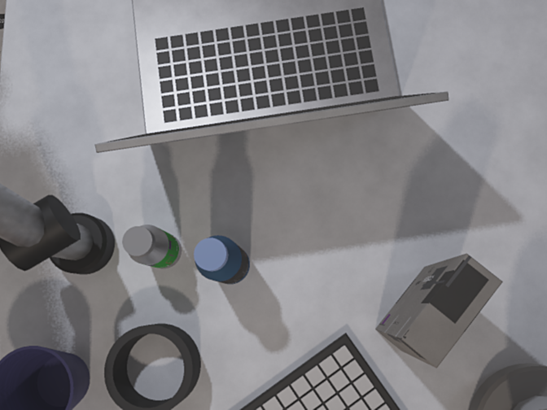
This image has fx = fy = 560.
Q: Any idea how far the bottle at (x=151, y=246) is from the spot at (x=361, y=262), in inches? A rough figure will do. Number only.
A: 10
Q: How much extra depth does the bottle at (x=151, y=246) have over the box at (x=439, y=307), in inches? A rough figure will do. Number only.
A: 4
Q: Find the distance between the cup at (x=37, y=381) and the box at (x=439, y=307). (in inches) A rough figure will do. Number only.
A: 18
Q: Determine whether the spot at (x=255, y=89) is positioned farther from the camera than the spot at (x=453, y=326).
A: Yes.
